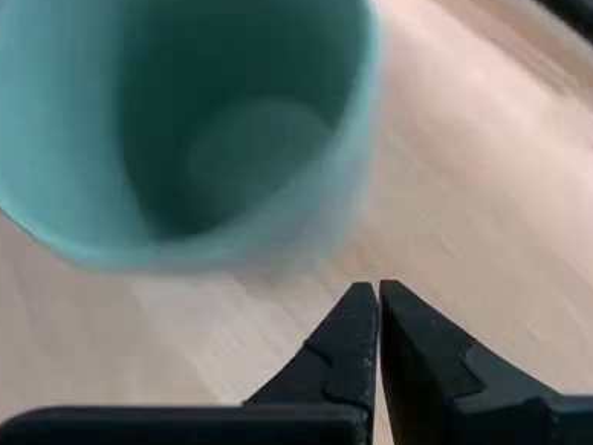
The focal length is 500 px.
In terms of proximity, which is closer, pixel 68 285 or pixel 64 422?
pixel 64 422

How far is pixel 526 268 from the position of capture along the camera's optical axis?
0.175 m

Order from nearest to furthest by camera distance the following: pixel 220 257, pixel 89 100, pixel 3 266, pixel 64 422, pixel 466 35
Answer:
pixel 64 422 < pixel 220 257 < pixel 89 100 < pixel 3 266 < pixel 466 35

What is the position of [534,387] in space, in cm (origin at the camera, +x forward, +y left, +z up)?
(6.1, -3.0, -2.1)

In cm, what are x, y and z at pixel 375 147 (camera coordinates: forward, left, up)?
(19.7, -3.2, 3.0)

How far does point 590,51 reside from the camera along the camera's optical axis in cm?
23.0

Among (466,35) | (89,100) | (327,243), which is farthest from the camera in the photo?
(466,35)

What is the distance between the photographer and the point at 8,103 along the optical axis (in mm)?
114

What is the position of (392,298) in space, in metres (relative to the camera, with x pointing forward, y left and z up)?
(0.093, -0.018, -0.014)

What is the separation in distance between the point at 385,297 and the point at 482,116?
169mm

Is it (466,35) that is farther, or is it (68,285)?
(466,35)

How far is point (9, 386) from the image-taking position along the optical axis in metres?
0.201

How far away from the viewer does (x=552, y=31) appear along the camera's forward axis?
0.774 ft

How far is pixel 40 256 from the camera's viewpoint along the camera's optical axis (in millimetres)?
211

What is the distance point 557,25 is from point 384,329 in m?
0.222

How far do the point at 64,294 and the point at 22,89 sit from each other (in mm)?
109

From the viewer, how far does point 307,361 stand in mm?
69

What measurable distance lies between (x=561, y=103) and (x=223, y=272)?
17.5cm

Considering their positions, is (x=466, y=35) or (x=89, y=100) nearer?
(x=89, y=100)

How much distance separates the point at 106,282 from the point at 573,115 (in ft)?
0.724

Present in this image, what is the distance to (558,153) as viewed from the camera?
0.223 metres

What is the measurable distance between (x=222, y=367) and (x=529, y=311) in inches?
4.47

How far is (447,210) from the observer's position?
18.6 cm
